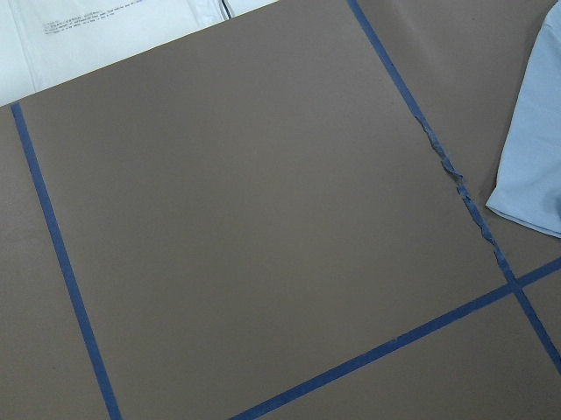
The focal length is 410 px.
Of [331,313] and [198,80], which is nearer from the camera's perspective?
[331,313]

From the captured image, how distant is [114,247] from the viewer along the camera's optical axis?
0.416 metres

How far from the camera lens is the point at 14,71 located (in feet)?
1.881

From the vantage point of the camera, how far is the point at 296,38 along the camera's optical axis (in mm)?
472

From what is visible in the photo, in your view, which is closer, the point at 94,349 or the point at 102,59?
the point at 94,349

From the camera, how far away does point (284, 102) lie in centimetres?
45.4

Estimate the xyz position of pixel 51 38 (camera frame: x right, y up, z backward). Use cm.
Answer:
(-33.1, 25.1, -58.6)

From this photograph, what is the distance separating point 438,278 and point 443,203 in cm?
7.9

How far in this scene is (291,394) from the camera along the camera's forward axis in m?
0.384

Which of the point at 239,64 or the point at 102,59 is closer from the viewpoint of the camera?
the point at 239,64

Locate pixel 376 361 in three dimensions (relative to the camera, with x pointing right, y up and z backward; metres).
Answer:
(0.092, -0.144, -0.391)

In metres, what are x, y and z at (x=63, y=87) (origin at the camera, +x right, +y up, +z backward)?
(-0.244, 0.141, -0.457)

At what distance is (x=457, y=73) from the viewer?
46.3 cm

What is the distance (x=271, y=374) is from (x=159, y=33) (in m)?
0.490

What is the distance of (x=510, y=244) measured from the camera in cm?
41.7

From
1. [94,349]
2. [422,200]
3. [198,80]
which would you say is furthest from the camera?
[198,80]

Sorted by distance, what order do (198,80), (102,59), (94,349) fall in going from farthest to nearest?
(102,59) > (198,80) > (94,349)

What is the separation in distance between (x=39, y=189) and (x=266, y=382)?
308 millimetres

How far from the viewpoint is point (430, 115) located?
0.451 m

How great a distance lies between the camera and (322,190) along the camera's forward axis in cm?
43.0

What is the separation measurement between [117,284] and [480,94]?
441 millimetres

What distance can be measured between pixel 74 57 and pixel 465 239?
0.566m

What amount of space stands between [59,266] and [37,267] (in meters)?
0.022
